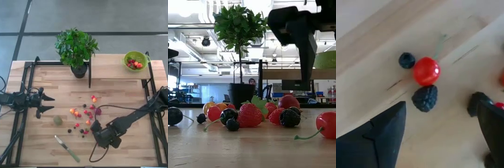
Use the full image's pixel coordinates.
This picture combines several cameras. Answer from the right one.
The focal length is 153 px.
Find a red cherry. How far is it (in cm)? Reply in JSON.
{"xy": [425, 70], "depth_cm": 13.6}
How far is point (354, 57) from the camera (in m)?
0.14
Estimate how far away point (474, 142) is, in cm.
17.1
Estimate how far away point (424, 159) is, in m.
0.16
